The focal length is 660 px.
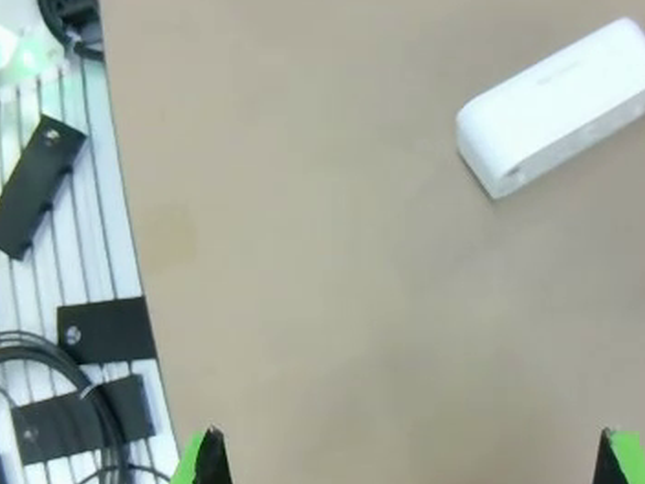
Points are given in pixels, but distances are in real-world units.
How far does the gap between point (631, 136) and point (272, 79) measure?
26.0cm

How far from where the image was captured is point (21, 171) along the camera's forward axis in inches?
25.98

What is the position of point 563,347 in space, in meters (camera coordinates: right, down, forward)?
(0.153, 0.067, 0.401)

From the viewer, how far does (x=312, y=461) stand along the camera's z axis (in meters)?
0.42

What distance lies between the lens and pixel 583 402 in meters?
0.39

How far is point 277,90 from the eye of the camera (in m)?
0.48

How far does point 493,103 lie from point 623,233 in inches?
5.11

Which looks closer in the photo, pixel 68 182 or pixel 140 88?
pixel 140 88

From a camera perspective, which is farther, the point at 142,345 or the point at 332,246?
the point at 142,345

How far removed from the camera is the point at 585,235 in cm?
41.3

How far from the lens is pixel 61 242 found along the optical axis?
65.5cm

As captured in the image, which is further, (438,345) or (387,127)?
(387,127)

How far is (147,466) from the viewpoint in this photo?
0.58m

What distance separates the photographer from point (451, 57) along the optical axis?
458 millimetres

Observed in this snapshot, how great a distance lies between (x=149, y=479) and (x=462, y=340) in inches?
13.40

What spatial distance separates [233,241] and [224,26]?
17.3 centimetres

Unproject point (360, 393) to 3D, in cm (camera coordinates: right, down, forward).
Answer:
(2.3, 9.7, 42.0)

